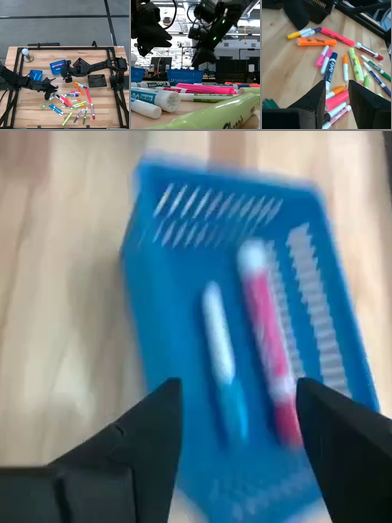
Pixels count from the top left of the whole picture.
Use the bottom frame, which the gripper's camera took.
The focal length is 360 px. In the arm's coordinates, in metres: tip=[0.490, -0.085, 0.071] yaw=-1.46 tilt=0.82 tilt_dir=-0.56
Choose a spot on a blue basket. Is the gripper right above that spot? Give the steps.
Blue basket: pixel (239, 321)
Spot straight below the gripper: (137, 400)
Gap right in the picture ≈ 0.061 m
Gap up in the picture ≈ 0.049 m
Picture right, in the arm's axes = (cos(yaw), sin(yaw)) = (cos(-1.46), sin(-1.46)) = (0.111, -0.994)
Picture up, in the arm's axes = (-sin(yaw), cos(yaw)) = (0.994, 0.111)
Move = gap right × picture right + gap up × picture up = 0.061 × (0.111, -0.994) + 0.049 × (0.994, 0.111) = (0.055, -0.055) m
Goal = tip + move = (0.490, -0.085) + (0.055, -0.055) = (0.545, -0.140) m
Length of the move = √(0.055² + (-0.055)²) = 0.078 m
Lined up (within 0.02 m)? 0.078 ≥ 0.02, so no
